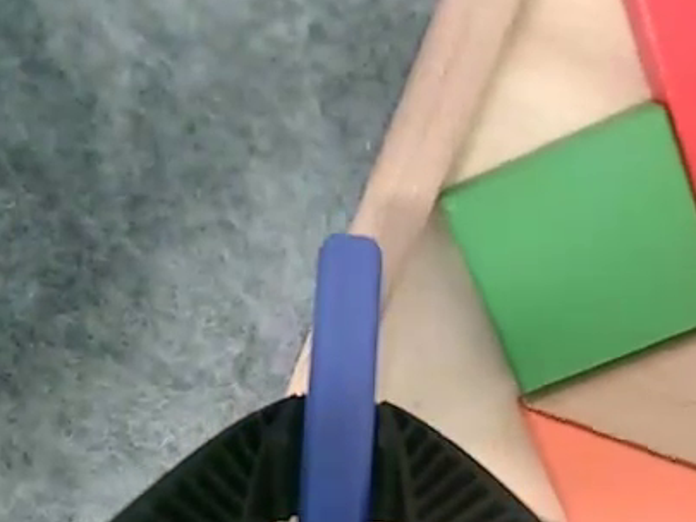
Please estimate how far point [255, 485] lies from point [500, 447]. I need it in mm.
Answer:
52 mm
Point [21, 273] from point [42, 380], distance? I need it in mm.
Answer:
19 mm
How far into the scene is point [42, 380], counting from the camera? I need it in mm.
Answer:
137 mm
